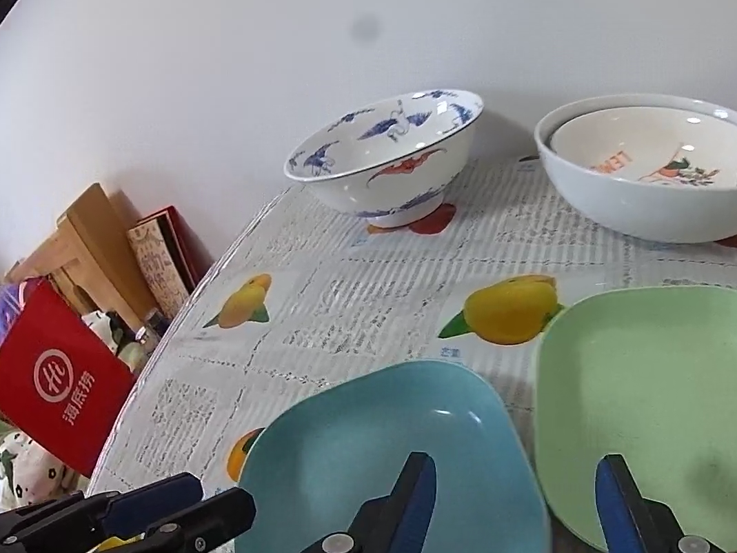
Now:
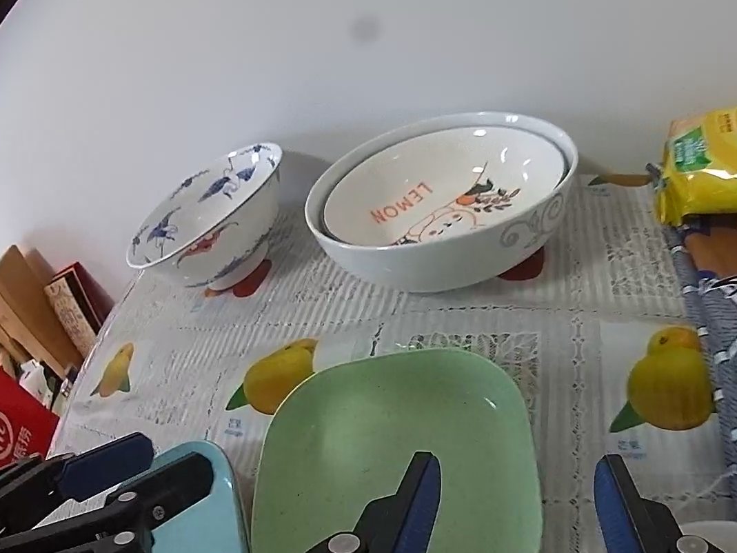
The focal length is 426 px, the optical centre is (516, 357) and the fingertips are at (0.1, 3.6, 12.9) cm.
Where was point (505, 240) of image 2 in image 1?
out of view
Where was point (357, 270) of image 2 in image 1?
[600, 210]
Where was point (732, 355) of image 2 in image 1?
out of view
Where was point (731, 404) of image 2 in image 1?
out of view
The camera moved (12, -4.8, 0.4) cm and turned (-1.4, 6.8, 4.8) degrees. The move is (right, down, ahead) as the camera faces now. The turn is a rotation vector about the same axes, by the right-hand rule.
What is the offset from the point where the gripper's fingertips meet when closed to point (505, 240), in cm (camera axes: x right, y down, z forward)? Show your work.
In image 1: out of view, so can't triangulate
Depth ≈ 23.0 cm
Right of the camera = (x − centre x) × depth / focal length = (505 − 516) × 23.0 / 426 = -0.6 cm
Down from the camera = (y − centre y) × depth / focal length = (240 − 357) × 23.0 / 426 = -6.3 cm
Offset = (right, down, depth) − fingertips = (-0.6, -6.3, 23.0) − (0.1, 3.6, 12.9) = (-0.7, -9.9, 10.1) cm
Between the fingers? no
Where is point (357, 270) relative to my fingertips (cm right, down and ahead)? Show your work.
In image 1: (600, 210)
Lens distortion: too large to triangulate
Depth ≈ 25.1 cm
Right of the camera ≈ -10.0 cm
Down from the camera ≈ -5.4 cm
Offset = (right, down, depth) − fingertips = (-10.0, -5.4, 25.1) − (0.1, 3.6, 12.9) = (-10.1, -9.0, 12.2) cm
Between the fingers? no
